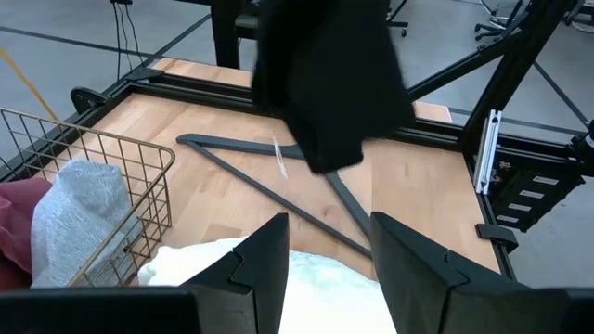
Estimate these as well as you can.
1. How far ahead, along the approach direction, is the white cloth located at [335, 302] from the gripper fingers?
(A) 29.2 cm
(B) 13.3 cm
(C) 6.0 cm
(D) 64.1 cm
B
2. How much does the wrist need to advance for the fingertips to be even with the maroon cloth located at [21, 193]?
(A) 2.6 cm
(B) 5.5 cm
(C) 24.4 cm
(D) 11.6 cm
C
3. Need to align with the white cloth located at [335, 302]: what's my horizontal and vertical correction?
(A) left: 2.4 cm, up: 16.5 cm
(B) left: 2.4 cm, down: 16.5 cm
(C) right: 2.4 cm, up: 16.5 cm
(D) right: 2.4 cm, down: 16.5 cm
D
4. how much to nudge the hand left or right for the maroon cloth located at [21, 193]
(A) right: 36.1 cm
(B) left: 36.1 cm
B
5. How far does the grey cloth located at [83, 207] sit from the gripper fingertips?
(A) 19.9 cm
(B) 37.5 cm
B
